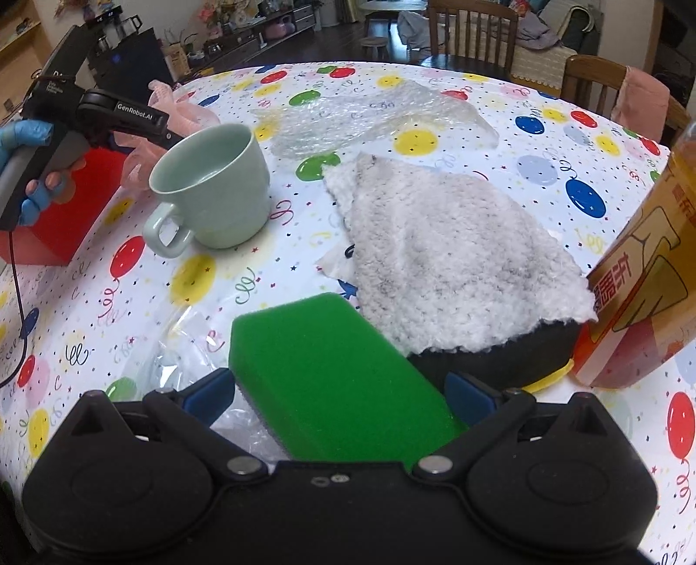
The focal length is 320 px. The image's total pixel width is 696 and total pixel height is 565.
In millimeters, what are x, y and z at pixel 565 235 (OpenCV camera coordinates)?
(182, -50, 215)

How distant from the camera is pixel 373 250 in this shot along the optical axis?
19.4 cm

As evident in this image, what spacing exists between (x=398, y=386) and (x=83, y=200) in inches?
16.45

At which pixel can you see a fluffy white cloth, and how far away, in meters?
(452,257), 0.174 meters

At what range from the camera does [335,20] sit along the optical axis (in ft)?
10.817

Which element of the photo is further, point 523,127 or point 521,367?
point 523,127

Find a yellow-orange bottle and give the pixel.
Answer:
(648, 265)

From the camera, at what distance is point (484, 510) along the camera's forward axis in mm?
41

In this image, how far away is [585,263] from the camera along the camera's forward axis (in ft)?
0.651

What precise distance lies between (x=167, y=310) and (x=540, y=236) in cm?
26.4

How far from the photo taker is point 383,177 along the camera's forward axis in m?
0.232

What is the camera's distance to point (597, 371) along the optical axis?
136 millimetres

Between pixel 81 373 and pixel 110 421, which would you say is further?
pixel 81 373

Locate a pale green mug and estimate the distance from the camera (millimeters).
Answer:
(217, 186), 191 millimeters

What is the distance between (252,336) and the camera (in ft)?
0.464

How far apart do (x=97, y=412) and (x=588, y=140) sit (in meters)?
0.490

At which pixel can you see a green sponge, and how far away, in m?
[330, 373], 0.129 m

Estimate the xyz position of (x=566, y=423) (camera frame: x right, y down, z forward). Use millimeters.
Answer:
(58, 33, 65)

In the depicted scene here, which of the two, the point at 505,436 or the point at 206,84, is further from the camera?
the point at 206,84

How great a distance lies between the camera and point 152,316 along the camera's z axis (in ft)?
0.747

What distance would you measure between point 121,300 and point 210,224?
12.1 cm
